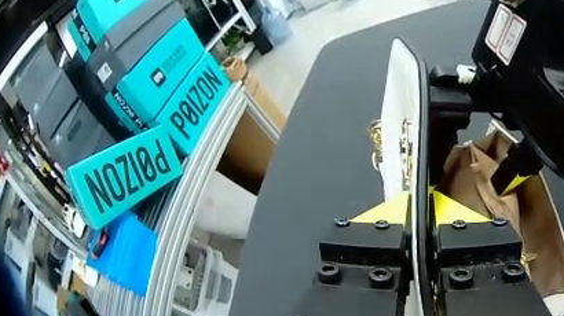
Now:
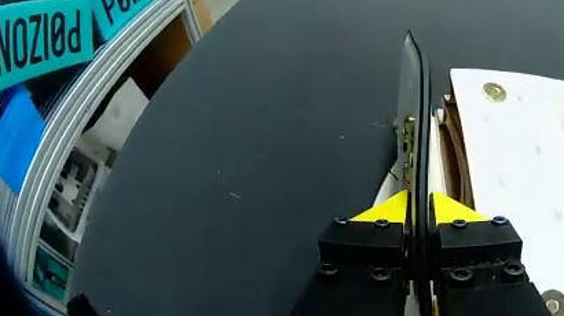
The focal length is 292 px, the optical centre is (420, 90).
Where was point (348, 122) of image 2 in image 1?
hidden
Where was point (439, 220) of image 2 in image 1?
on the gripper
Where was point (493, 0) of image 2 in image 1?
hidden
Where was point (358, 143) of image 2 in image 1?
hidden
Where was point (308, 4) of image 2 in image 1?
[356, 91]
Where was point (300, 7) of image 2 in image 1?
[350, 95]
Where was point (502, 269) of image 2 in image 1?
on the gripper
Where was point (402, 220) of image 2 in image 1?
on the gripper
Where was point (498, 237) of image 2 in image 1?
on the gripper
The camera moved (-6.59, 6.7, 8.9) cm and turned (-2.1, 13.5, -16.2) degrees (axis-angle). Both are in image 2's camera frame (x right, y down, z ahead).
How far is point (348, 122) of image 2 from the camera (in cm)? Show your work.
Match in image 1: hidden, so can't triangulate
Estimated depth ≈ 26.0 cm
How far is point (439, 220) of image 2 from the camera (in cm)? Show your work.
Match in image 1: it moves with the camera, so can't triangulate
Estimated depth ≈ 9.1 cm
